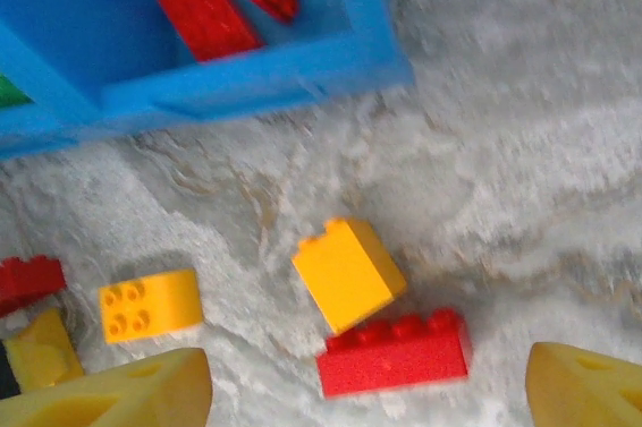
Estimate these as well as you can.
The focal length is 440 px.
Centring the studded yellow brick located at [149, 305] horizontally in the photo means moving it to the right.
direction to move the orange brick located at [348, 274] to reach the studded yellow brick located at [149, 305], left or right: left
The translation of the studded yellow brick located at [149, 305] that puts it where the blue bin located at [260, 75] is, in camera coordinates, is 73mm right, 107mm up and 56mm back.
